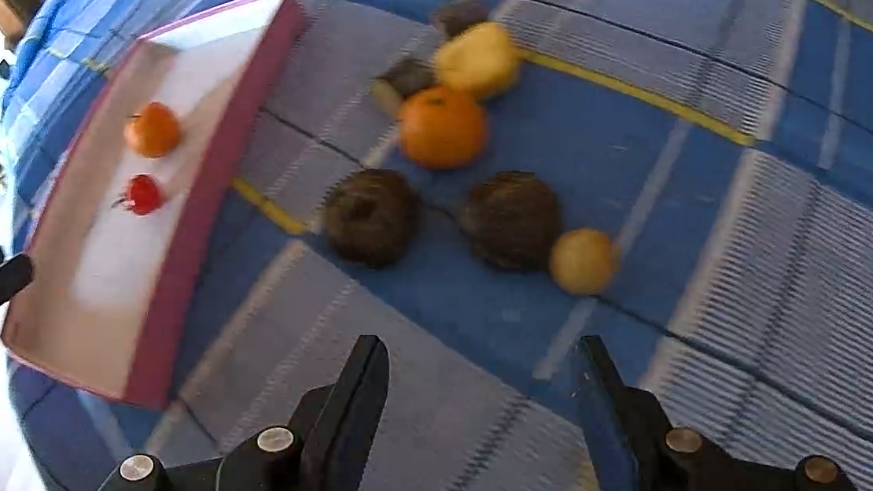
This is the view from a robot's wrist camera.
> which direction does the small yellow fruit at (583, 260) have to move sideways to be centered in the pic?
Left
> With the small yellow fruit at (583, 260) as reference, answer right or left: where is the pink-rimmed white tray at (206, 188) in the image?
Left
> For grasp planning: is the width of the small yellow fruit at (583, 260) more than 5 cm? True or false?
False
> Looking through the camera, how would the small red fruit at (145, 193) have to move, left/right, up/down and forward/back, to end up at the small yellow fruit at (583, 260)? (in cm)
Right 24.9 cm; down 3.1 cm; back 6.6 cm
